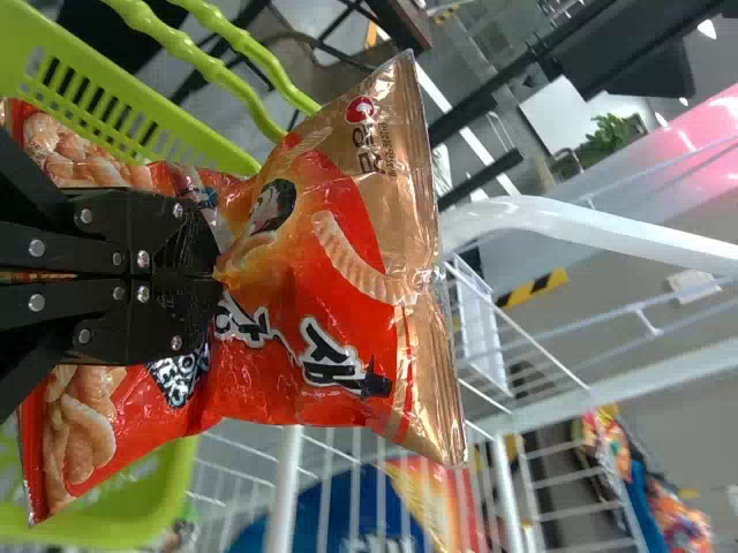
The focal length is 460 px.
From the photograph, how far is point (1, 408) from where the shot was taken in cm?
9.6

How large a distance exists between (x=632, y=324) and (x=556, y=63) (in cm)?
92.4

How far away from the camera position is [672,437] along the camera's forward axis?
144.9 cm

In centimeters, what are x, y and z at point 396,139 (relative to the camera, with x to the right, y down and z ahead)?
(0.9, -5.3, 17.9)

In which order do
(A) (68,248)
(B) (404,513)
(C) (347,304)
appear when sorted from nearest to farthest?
(A) (68,248) → (C) (347,304) → (B) (404,513)

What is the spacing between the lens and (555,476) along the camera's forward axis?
38.14 inches

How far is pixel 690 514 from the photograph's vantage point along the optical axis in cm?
115.7

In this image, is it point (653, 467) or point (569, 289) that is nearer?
point (653, 467)

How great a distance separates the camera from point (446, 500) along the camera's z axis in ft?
1.192

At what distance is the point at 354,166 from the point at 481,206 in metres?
0.096

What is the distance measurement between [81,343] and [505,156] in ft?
6.157

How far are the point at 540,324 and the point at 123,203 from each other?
188.2cm

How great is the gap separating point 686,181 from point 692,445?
3.104ft

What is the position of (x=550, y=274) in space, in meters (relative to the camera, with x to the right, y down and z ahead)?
(0.756, 0.004, 1.945)

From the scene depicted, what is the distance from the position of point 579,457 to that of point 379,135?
45.34 inches

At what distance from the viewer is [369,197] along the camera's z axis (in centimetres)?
17.5

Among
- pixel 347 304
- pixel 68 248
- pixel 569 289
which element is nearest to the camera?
pixel 68 248

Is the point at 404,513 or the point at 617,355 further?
the point at 617,355

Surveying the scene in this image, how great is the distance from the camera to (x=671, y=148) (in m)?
1.837

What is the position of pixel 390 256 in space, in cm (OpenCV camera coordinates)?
(0.6, -0.7, 17.2)

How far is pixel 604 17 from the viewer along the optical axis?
1.395 m

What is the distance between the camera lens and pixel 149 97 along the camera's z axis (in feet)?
1.398

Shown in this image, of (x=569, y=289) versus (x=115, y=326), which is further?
(x=569, y=289)
